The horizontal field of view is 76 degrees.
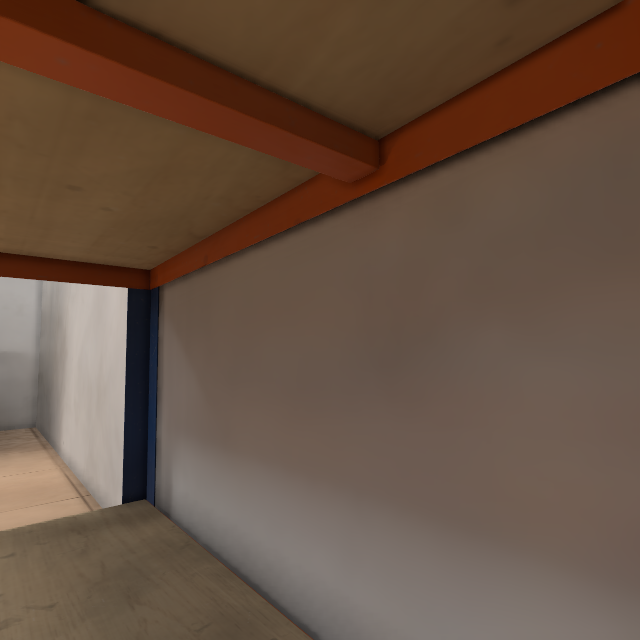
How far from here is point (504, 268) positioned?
219 millimetres

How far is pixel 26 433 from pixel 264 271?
201.1 cm

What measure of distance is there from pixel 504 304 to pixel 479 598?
0.521 feet

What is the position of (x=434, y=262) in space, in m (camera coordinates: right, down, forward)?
(0.071, -0.035, 0.254)

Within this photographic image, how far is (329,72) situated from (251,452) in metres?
0.337

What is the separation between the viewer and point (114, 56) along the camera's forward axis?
17.8cm

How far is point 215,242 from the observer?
488mm

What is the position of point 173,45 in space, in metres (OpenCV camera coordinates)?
(-0.070, -0.131, 0.197)

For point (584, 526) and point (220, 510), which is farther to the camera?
point (220, 510)

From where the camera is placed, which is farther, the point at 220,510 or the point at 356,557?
the point at 220,510

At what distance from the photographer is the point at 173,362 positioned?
59.6cm

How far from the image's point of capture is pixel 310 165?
277 millimetres

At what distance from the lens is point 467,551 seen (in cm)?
22.8

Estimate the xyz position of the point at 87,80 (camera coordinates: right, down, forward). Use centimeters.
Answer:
(-10.7, -11.0, 19.0)

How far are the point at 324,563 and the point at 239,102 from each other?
0.325m

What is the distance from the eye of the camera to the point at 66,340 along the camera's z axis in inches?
54.92

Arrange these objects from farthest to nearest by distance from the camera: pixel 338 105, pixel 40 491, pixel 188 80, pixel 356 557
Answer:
pixel 40 491 → pixel 356 557 → pixel 338 105 → pixel 188 80

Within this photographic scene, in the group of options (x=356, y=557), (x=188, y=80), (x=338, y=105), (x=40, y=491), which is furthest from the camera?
(x=40, y=491)

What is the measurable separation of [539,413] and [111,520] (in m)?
0.577

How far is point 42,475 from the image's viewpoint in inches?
45.66

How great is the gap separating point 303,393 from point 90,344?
3.048 feet

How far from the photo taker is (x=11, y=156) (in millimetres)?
300
